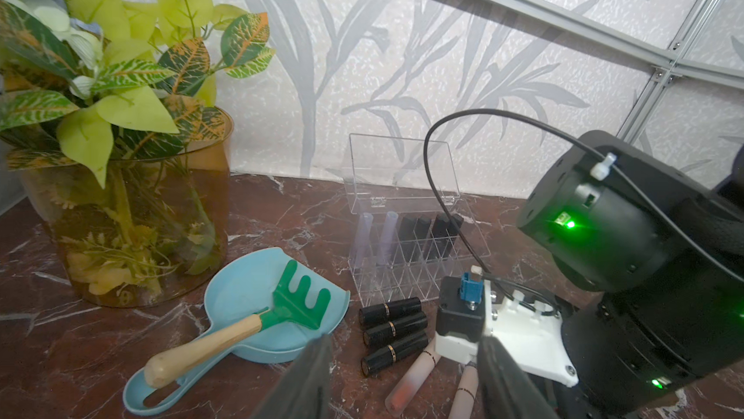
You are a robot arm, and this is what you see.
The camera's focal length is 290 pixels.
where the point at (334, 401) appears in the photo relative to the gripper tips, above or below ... Below
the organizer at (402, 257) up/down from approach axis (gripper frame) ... Down by 0.188 m
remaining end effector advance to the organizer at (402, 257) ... 0.271 m
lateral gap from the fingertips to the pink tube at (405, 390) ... Right by 0.003 m
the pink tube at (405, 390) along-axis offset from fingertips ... 0.109 m
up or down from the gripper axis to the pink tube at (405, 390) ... Down
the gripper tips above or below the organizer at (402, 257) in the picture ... Below
